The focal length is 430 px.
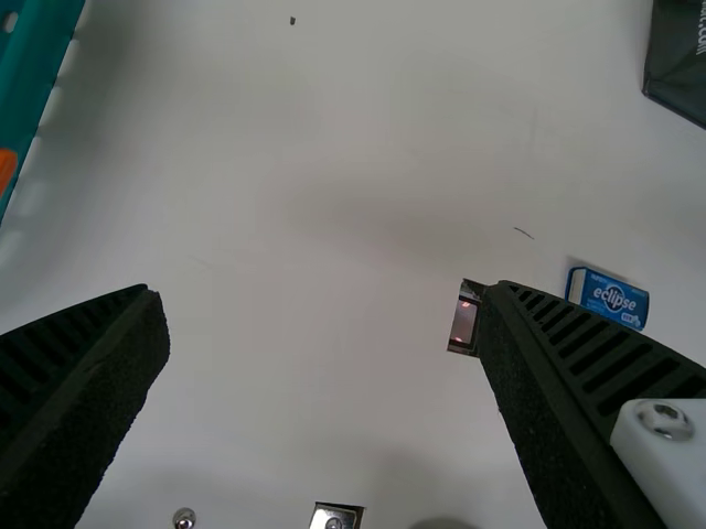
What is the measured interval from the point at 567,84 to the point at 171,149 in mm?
362

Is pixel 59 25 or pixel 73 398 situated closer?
pixel 73 398

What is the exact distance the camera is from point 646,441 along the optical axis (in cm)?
6.0

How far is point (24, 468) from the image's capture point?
0.062 m

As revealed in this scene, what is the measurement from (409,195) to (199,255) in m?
0.164

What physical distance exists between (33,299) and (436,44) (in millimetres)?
349

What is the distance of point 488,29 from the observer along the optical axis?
383mm

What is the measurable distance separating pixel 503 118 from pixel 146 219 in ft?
0.992

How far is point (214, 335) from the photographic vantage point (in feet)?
0.933

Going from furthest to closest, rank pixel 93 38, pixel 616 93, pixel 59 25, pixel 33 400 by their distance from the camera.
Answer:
pixel 616 93 > pixel 93 38 > pixel 59 25 > pixel 33 400

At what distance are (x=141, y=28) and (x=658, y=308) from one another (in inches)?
19.89

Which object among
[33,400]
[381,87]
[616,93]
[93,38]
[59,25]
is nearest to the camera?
[33,400]

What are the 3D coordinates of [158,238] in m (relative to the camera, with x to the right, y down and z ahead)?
(-0.126, -0.012, 0.278)

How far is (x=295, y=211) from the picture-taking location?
0.310 metres

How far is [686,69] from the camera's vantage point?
41.9 cm

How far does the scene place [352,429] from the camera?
0.309m

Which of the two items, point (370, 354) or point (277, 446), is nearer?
point (277, 446)

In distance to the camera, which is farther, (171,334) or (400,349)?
(400,349)

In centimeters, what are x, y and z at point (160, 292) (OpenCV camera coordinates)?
(-12.4, 2.3, 27.6)

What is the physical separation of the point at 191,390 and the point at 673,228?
0.477m

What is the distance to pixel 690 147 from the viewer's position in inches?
18.04

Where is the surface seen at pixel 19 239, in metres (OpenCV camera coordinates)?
(-0.198, -0.011, 0.253)

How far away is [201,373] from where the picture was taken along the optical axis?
27.9 centimetres
